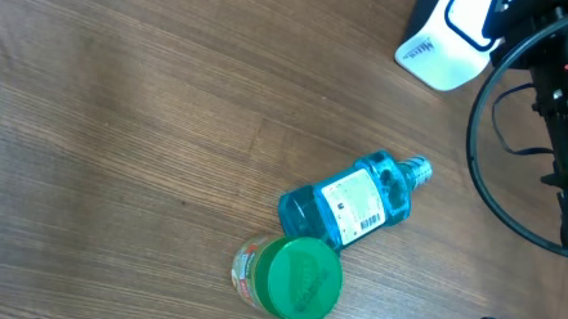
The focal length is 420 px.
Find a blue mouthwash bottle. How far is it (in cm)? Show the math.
Pixel: (335, 210)
Endpoints: (344, 171), (372, 229)
Apparent size = sqrt((372 - 344)^2 + (229 - 171)^2) = 64 px
True size ≈ 6.4 cm
Distance = focal length * true size / apparent size = 420 * 6.4 / 64 = 42.0 cm
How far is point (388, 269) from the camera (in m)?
0.450
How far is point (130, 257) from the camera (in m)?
0.349
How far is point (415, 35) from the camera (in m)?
0.437
